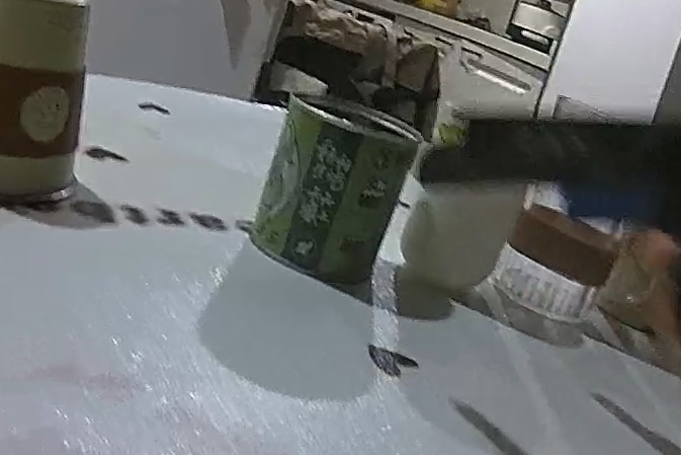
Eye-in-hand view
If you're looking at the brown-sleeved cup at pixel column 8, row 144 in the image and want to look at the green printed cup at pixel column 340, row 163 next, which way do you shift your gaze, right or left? Right
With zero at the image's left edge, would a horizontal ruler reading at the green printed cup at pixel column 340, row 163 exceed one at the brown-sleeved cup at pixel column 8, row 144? Yes
